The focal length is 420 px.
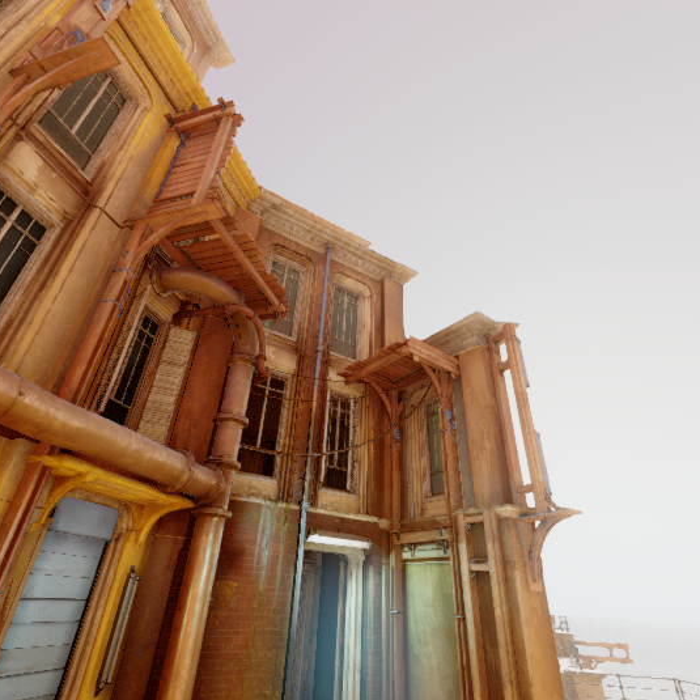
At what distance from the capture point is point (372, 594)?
32.3 feet

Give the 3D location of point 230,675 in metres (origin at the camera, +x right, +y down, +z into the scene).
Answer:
(-2.10, 5.72, 7.77)

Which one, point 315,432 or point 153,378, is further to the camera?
point 315,432

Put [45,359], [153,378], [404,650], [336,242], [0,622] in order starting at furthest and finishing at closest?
[336,242] → [404,650] → [153,378] → [45,359] → [0,622]

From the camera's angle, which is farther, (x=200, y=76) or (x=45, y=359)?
(x=200, y=76)

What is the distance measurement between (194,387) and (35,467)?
12.8 feet

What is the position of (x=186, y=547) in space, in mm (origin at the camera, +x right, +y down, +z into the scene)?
(-3076, 3688, 8117)

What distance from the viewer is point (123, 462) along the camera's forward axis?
6076 mm

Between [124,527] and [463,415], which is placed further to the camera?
[463,415]

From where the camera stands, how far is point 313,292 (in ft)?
41.5

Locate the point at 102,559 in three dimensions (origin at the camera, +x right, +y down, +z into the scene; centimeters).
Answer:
(-402, 338, 702)

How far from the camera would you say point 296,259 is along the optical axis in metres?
13.0

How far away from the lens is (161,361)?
8.80 metres

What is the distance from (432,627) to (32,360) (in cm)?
904

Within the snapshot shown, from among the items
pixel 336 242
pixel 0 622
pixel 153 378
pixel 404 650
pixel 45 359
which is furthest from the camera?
pixel 336 242

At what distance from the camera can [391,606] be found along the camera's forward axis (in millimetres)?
9811

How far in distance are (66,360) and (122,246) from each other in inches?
93.1

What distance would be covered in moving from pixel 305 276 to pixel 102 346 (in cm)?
732

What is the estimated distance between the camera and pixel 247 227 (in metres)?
11.9

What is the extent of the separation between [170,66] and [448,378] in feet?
33.1

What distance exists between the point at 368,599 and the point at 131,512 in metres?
5.58

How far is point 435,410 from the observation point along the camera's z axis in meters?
12.0

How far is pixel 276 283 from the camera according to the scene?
9.48 meters
